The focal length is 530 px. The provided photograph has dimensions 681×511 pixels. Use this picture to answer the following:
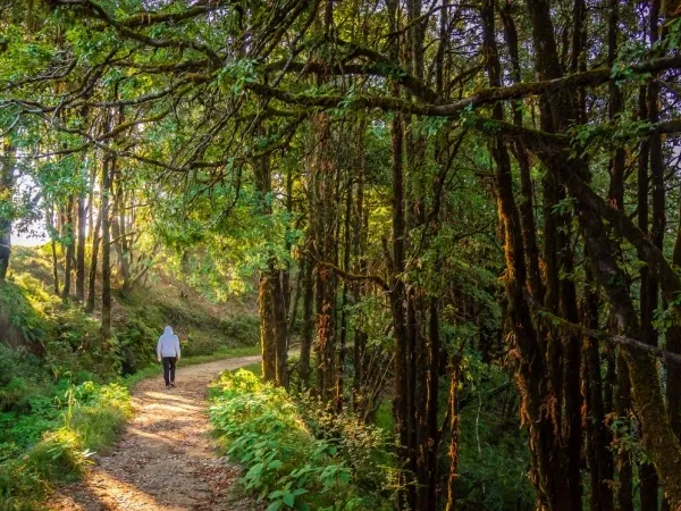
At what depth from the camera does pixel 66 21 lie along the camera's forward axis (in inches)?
198

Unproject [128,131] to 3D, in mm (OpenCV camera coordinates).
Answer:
(-2838, -1676, 7375)

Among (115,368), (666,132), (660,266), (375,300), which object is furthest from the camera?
(115,368)

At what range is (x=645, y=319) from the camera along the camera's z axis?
5726 millimetres

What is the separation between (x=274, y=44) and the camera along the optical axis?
4.63 m

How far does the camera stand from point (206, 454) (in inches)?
335

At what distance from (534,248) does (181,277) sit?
11.7 metres

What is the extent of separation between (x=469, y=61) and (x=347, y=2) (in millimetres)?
3041

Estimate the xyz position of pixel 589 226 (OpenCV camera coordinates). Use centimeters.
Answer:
(209, -24, 431)

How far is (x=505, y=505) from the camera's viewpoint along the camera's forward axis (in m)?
12.1

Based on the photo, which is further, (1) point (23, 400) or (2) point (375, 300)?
(1) point (23, 400)

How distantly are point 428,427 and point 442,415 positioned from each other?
9.90m

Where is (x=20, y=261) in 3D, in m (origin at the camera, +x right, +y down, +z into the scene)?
(-13.89, 0.27, 24.23)

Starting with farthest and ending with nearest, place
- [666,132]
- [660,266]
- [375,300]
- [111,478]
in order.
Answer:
[375,300]
[111,478]
[660,266]
[666,132]

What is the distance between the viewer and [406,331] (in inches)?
323

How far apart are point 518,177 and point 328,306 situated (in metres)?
4.88

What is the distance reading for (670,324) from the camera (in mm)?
3858

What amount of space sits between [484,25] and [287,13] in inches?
105

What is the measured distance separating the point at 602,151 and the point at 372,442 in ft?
16.8

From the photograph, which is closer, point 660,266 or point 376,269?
point 660,266

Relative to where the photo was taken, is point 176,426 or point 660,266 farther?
point 176,426

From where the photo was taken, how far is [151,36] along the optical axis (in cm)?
555

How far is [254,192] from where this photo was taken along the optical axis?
33.9ft
